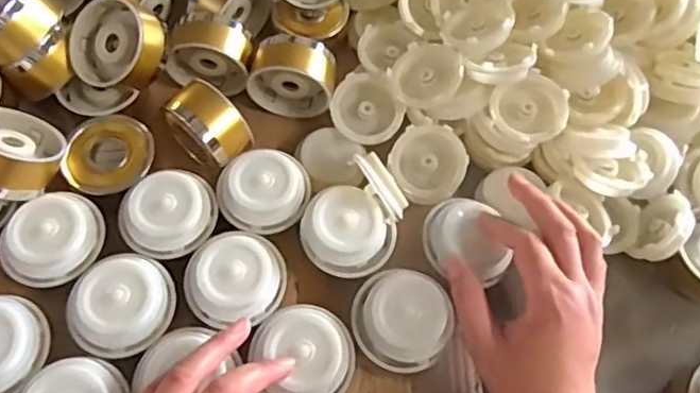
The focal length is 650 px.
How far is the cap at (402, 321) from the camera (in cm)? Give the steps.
Opposite edges: (402, 268), (402, 373)
Actual span ≈ 7.0 cm
Span in the image = 373 - 268 = 105 px
Depth = focal length · actual span / span in the image = 650 · 7.0 / 105 = 43.3 cm
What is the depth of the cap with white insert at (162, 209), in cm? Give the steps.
Opposite edges: (118, 214), (218, 214)
Actual span ≈ 6.9 cm
Span in the image = 218 - 118 = 100 px
Depth = focal length · actual span / span in the image = 650 · 6.9 / 100 = 44.9 cm
